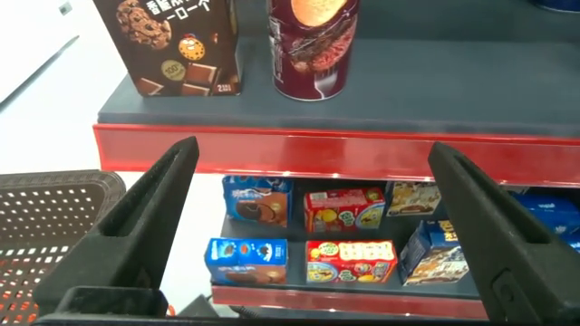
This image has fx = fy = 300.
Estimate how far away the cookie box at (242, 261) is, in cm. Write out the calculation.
True size ≈ 13.5 cm
Endpoints: (206, 261), (286, 261)
Size in the image = 286 − 206 = 80 px
Distance from the camera = focal length × true size ÷ size in the image = 300 × 13.5 ÷ 80 = 50.6 cm
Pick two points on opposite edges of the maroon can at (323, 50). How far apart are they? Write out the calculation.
True size ≈ 6.0 cm
Endpoints: (272, 50), (351, 50)
Size in the image = 351 − 272 = 79 px
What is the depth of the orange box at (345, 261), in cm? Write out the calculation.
True size ≈ 15.0 cm
Endpoints: (306, 261), (396, 261)
Size in the image = 396 − 306 = 90 px
Distance from the camera = focal length × true size ÷ size in the image = 300 × 15.0 ÷ 90 = 50.0 cm
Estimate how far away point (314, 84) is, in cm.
23.6
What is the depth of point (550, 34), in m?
0.33
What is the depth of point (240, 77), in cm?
25.6
